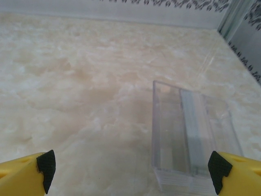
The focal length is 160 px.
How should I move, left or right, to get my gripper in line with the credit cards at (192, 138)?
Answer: Should be right.
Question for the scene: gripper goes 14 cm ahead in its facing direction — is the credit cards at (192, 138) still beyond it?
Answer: no
